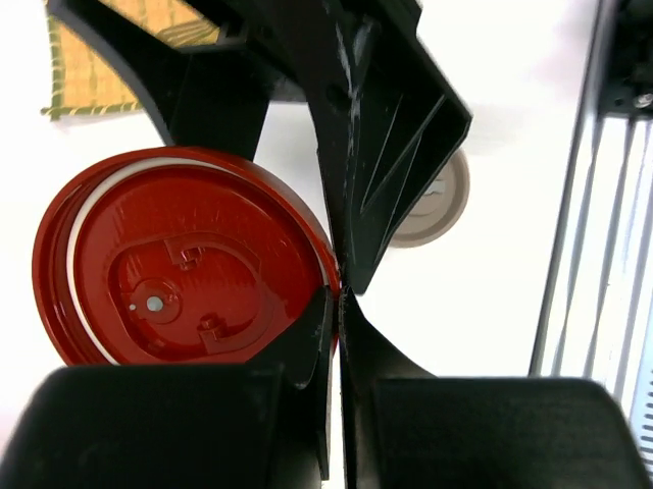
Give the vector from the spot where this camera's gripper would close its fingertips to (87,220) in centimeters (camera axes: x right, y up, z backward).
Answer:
(-9.4, 2.9, -0.2)

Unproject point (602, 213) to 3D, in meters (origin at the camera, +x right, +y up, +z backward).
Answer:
(0.271, 0.032, -0.394)

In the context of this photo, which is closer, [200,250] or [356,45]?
[356,45]

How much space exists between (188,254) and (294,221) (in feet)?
0.146

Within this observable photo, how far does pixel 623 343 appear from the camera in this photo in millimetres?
390

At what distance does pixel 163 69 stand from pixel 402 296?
0.314m

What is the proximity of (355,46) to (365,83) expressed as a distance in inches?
0.87

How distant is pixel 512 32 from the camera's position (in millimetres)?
406

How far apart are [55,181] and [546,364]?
579 millimetres

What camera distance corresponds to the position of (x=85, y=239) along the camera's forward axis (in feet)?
0.506

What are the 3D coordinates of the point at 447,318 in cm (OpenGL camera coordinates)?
(12.0, -7.6, -41.2)

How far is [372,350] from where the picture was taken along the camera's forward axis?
85mm

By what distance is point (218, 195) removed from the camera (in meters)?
0.144

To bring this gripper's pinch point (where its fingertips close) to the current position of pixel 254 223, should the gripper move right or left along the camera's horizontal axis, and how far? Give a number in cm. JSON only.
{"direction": "left", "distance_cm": 2.9}

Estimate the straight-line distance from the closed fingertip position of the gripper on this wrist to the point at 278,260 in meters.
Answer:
0.025

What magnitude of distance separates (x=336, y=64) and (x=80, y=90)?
476mm

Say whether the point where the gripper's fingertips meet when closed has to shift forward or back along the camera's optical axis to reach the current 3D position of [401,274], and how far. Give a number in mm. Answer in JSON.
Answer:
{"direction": "forward", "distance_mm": 268}

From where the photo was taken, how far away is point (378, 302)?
42.0 cm

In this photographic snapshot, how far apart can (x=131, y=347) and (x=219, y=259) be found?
58mm

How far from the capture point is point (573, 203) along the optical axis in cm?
39.8

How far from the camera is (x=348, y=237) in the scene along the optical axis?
5.41 inches

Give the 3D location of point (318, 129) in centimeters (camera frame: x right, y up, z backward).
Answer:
(-0.4, 3.4, -11.8)

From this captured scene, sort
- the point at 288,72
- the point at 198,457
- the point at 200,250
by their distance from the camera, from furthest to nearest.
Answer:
the point at 288,72 → the point at 200,250 → the point at 198,457

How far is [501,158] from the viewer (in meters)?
0.407

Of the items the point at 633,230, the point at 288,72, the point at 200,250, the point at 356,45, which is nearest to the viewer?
the point at 356,45

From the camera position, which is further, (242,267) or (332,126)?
(242,267)

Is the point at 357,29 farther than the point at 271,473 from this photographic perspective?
Yes
